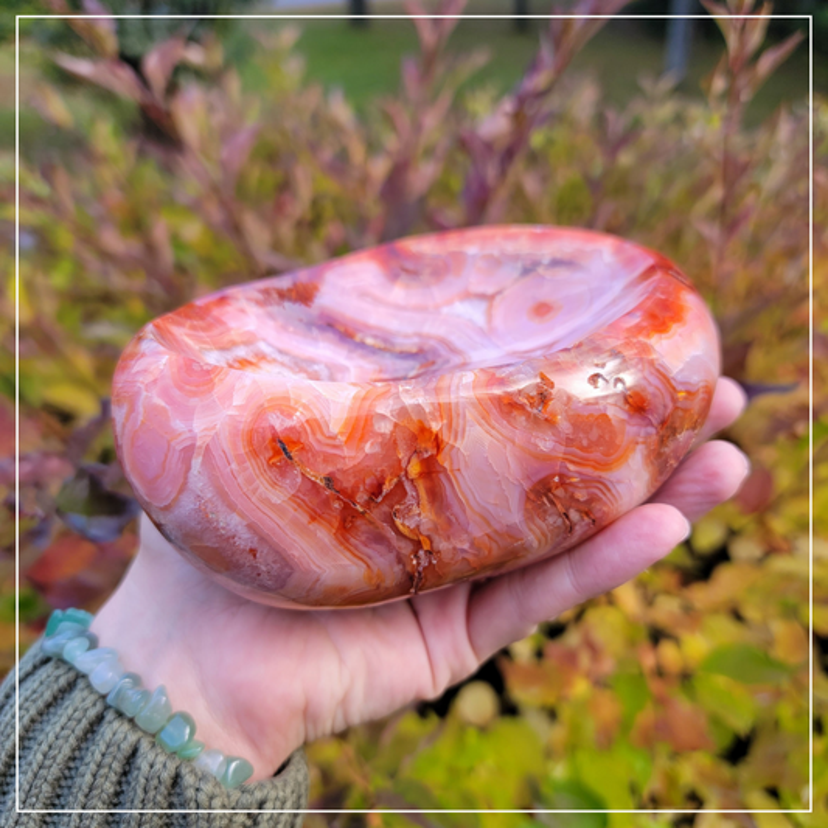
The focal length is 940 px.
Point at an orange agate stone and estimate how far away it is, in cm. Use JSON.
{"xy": [412, 409], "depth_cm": 20.2}
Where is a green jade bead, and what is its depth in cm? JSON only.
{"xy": [154, 712], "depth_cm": 22.6}
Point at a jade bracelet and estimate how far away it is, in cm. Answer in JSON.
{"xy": [135, 696], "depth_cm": 22.7}
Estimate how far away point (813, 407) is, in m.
0.296
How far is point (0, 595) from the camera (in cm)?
28.4
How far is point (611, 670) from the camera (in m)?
0.270
